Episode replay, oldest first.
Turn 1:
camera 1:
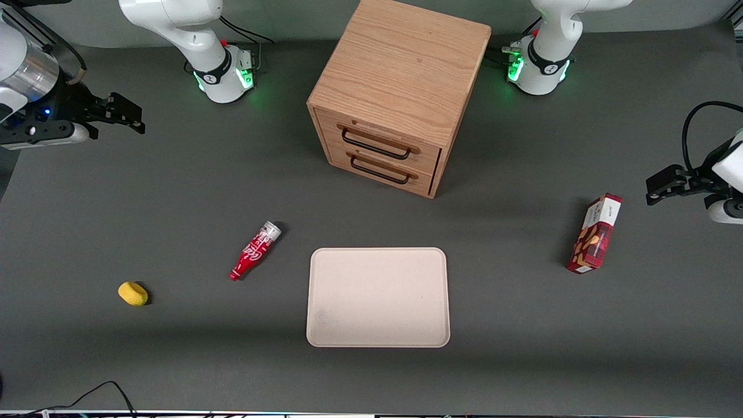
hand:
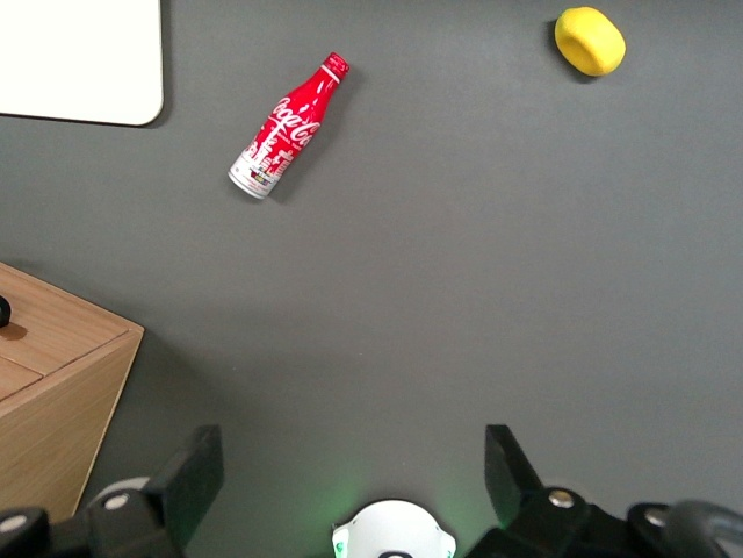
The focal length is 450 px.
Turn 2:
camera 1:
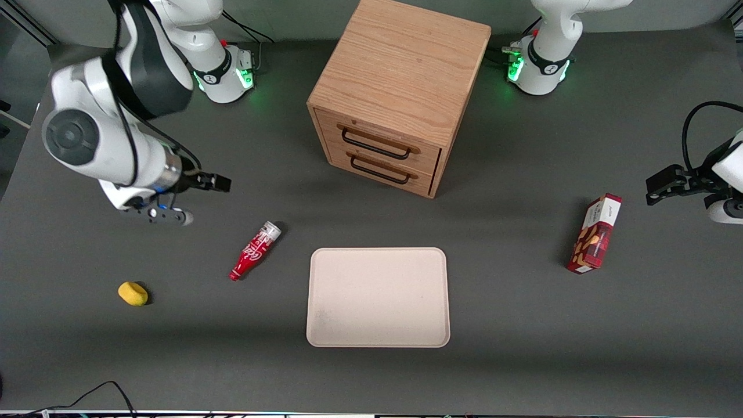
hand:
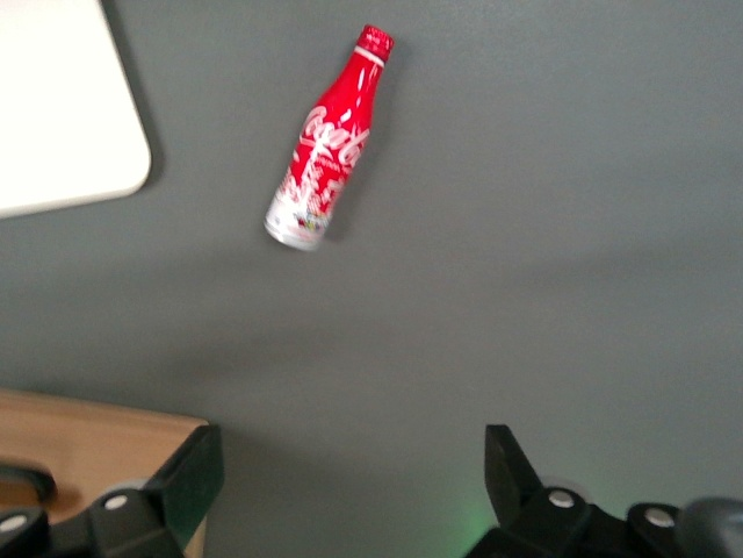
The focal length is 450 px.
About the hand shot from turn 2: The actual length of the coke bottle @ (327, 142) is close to 18.8 cm.
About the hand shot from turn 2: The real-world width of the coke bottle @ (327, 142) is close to 5.1 cm.
